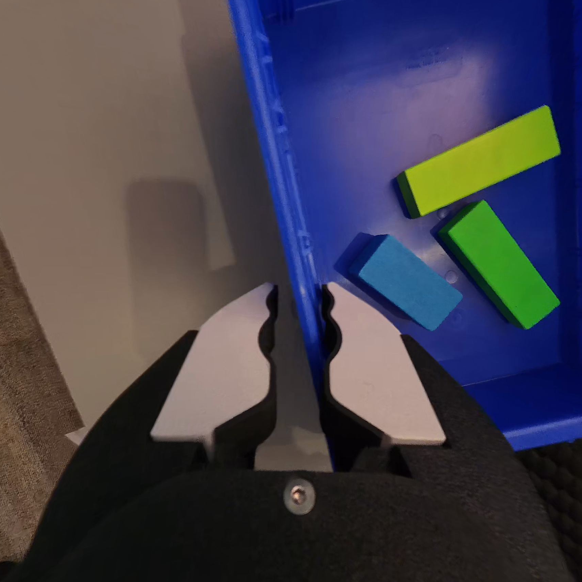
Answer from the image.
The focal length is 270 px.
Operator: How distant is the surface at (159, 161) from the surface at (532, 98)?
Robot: about 24.0 centimetres
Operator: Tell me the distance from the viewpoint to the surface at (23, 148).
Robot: about 18.2 centimetres
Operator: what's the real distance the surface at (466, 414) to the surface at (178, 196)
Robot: about 19.1 centimetres
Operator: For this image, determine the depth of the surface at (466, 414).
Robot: about 6.5 centimetres
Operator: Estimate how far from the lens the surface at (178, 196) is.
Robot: about 18.6 centimetres
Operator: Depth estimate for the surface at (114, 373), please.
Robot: about 20.4 centimetres
